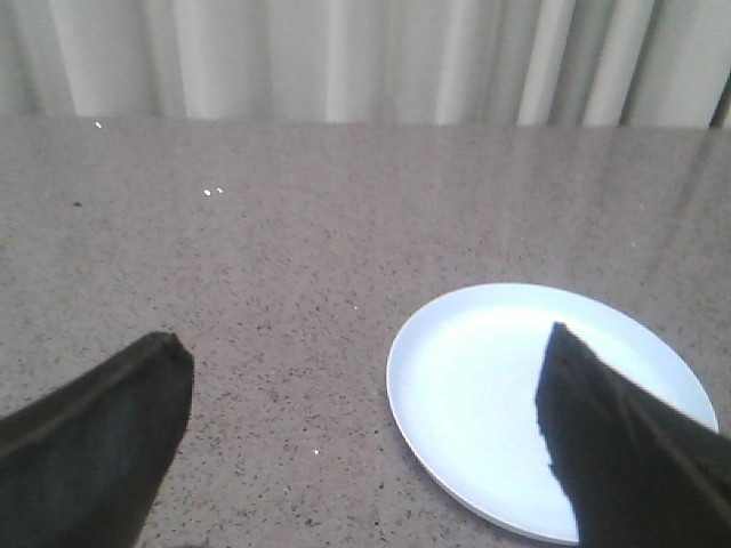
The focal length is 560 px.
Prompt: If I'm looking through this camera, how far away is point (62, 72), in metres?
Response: Maybe 0.667 m.

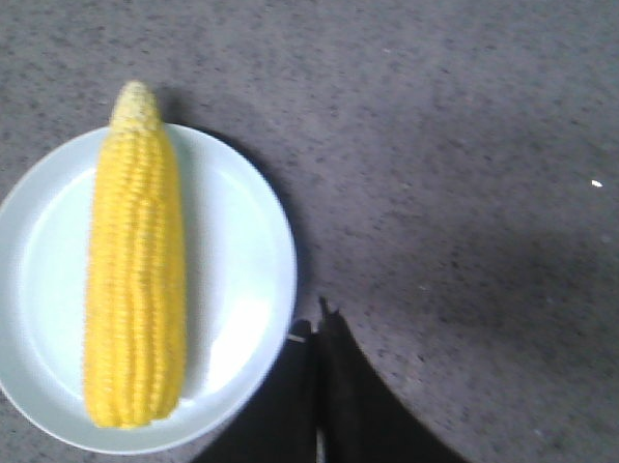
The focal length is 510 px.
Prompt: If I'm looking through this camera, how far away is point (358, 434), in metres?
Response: Maybe 0.071 m.

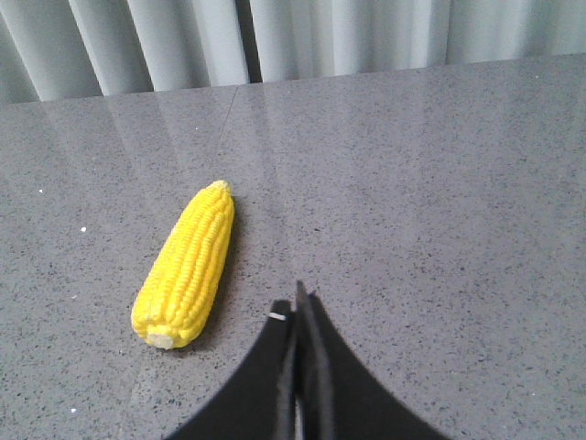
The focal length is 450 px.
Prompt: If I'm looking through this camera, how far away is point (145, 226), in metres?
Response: Maybe 0.441 m.

